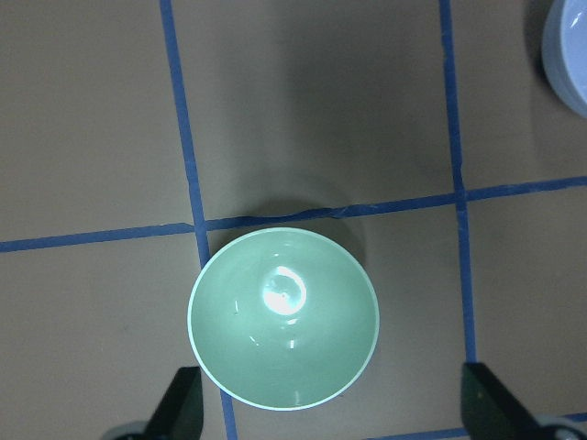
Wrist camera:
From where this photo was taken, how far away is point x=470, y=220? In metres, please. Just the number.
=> 0.394
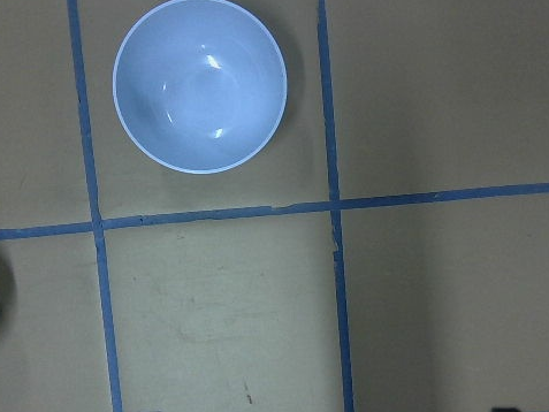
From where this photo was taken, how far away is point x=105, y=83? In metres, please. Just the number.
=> 0.537
